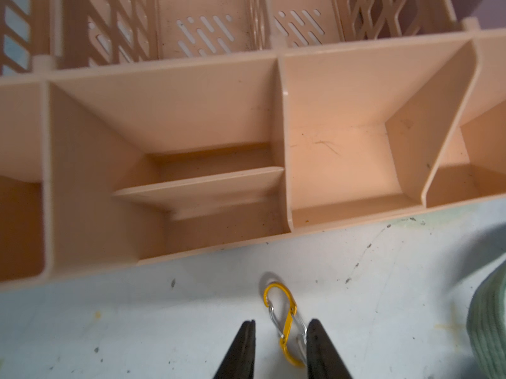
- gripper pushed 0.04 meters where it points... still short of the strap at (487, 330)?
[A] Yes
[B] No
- B
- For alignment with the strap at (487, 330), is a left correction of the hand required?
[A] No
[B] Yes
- A
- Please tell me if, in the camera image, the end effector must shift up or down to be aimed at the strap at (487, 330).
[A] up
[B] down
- B
